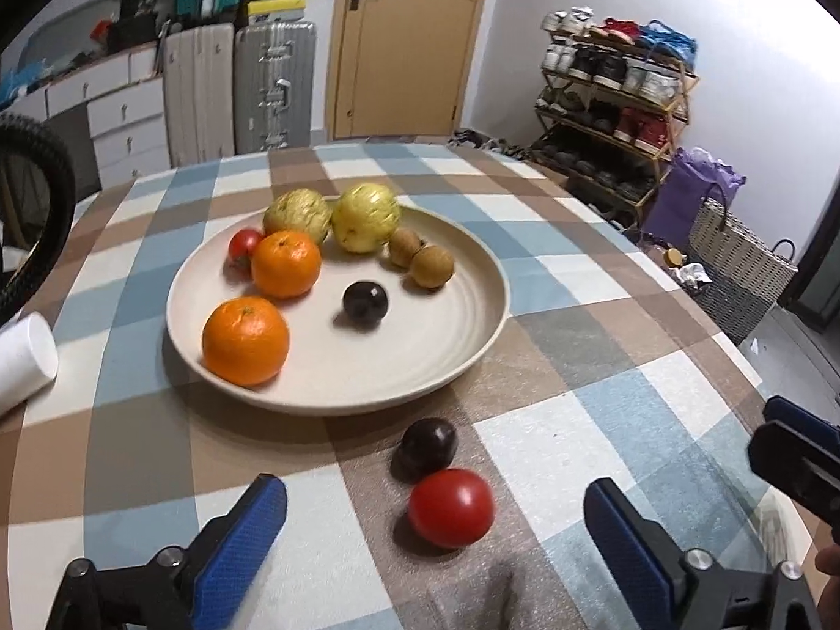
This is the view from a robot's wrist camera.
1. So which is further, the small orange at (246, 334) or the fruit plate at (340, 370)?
The fruit plate
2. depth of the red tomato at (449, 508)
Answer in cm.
12.4 centimetres
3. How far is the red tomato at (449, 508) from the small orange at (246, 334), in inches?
4.2 inches
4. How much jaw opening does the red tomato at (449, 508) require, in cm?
3.1 centimetres
